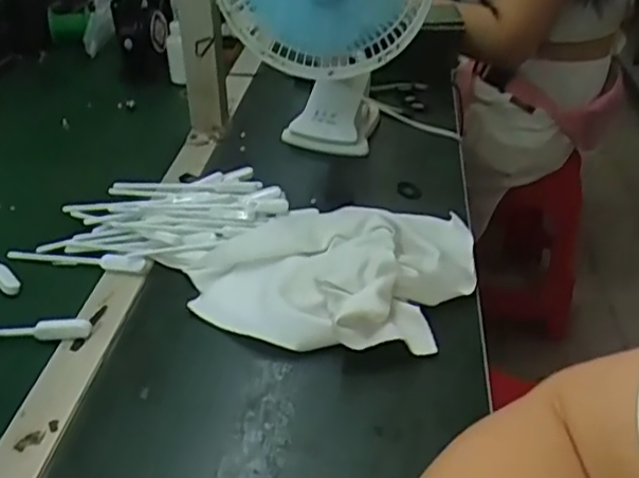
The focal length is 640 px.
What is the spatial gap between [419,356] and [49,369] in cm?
28.8

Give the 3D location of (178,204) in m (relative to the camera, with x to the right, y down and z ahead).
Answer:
(-0.140, -0.034, 0.636)

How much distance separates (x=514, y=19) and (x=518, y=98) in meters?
0.202

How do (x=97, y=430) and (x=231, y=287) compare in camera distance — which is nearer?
(x=97, y=430)

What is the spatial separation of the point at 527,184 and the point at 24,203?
93.6 centimetres

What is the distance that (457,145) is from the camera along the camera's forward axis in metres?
0.770

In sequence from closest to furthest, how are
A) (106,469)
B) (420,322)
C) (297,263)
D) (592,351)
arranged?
1. (106,469)
2. (420,322)
3. (297,263)
4. (592,351)

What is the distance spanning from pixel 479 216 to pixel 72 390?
0.988 m

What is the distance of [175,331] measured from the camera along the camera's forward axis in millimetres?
522

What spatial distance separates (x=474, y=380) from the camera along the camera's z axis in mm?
495

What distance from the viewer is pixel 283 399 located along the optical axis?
472mm

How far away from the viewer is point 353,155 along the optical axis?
77.2 cm

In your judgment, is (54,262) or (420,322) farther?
(54,262)

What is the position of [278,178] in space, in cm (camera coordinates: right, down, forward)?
(-5.1, -7.6, 80.2)

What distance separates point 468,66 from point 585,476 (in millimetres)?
930

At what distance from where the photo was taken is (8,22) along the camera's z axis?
39.89 inches

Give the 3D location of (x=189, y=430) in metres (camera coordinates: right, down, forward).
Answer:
(-0.091, 0.135, 0.451)

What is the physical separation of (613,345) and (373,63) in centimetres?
150.7

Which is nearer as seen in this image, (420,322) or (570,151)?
(420,322)

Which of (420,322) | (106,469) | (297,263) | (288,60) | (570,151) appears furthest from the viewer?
(570,151)

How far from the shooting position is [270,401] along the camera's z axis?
470mm

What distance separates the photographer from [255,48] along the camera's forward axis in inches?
27.83

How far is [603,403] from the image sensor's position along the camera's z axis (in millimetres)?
345
